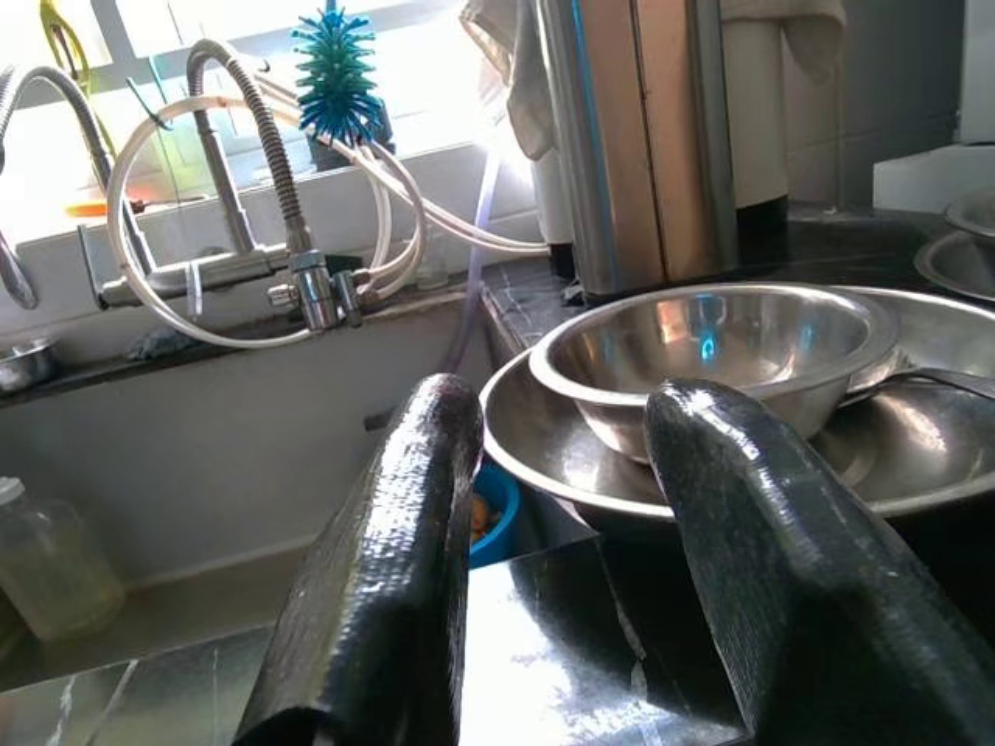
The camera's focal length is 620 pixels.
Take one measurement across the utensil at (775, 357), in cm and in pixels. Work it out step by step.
Actual size ≈ 10.6 cm
Endpoints: (555, 392), (895, 338)
Apparent size = sqrt((895 - 555)^2 + (392 - 338)^2) = 344 px
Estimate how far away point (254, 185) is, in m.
0.580
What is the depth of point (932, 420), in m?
0.189
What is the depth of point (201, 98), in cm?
52.6
